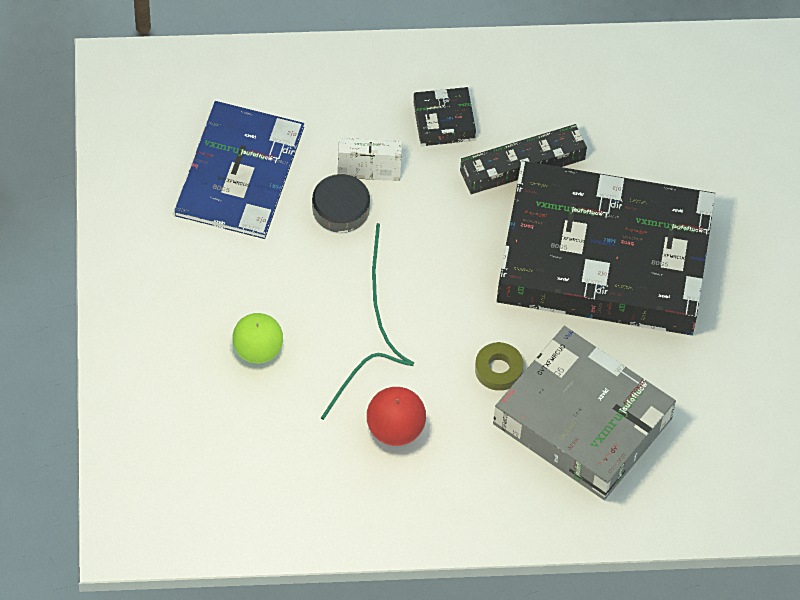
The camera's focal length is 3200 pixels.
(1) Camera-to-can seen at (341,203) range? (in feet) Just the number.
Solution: 15.4
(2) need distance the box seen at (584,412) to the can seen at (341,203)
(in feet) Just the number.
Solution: 1.6
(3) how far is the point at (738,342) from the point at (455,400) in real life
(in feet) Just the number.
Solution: 1.4
